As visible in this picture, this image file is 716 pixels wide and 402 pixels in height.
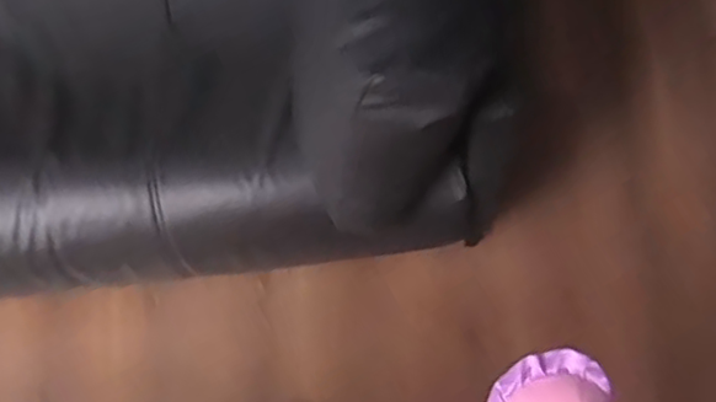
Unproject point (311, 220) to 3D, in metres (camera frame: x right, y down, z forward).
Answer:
(-0.069, 0.033, 1.173)

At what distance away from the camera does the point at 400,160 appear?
1.02 m

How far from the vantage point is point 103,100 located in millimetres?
1329

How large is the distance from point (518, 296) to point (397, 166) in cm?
58.8

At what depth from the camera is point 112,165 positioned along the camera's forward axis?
1222mm

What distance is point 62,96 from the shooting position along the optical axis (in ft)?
4.49

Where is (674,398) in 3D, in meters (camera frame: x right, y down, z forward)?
(0.562, 0.351, 1.299)

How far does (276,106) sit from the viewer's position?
1.16m

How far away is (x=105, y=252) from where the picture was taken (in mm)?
1227

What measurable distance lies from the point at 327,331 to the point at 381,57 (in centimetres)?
78.9

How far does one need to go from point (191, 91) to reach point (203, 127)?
72mm

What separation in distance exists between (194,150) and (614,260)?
79.5cm

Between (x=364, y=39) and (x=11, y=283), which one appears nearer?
(x=364, y=39)

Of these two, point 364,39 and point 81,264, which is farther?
point 81,264

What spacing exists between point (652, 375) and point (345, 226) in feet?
2.11

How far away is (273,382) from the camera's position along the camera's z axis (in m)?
1.47

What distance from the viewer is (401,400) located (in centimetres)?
144.9

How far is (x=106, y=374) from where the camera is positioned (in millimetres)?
1449

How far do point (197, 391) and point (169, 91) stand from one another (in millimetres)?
573

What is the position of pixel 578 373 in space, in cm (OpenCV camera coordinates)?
(18.9, 14.7, 63.1)
